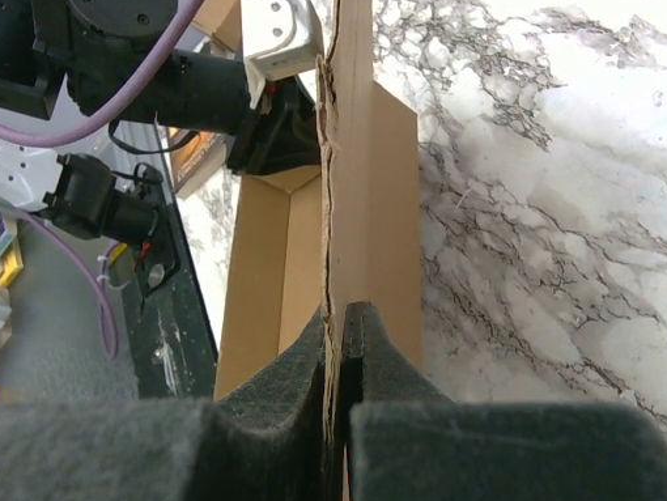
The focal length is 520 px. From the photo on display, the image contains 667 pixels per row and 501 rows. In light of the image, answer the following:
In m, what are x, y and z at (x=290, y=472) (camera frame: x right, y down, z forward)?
(-0.004, 0.021, 0.050)

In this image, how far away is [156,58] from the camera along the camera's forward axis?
0.29 m

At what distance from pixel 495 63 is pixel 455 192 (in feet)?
0.41

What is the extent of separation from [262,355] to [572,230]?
27.7 centimetres

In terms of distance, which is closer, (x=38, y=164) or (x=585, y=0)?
(x=585, y=0)

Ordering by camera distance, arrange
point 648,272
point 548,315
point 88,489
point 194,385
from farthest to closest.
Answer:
point 194,385 → point 548,315 → point 648,272 → point 88,489

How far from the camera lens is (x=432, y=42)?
1.638ft

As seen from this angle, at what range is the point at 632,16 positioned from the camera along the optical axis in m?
0.38

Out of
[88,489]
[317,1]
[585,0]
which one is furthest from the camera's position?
[317,1]

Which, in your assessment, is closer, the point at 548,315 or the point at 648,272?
the point at 648,272

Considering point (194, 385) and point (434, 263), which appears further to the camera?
point (194, 385)

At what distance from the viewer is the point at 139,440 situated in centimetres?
3.3

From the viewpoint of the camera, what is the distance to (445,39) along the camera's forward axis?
490mm

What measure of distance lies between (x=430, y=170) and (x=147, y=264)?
41.1 cm

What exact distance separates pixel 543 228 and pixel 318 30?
21.2 cm

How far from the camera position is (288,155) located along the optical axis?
1.430 feet

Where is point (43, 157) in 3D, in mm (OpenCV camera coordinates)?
(-318, -102, 584)

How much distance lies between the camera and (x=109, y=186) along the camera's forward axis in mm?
633

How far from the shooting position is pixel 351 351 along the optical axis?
102 millimetres

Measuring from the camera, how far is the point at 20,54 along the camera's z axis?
325mm

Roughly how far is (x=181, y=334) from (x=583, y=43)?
502mm

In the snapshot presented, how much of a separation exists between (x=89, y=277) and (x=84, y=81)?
47.0 centimetres

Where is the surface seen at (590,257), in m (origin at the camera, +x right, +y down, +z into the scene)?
(0.179, 0.005, 0.346)
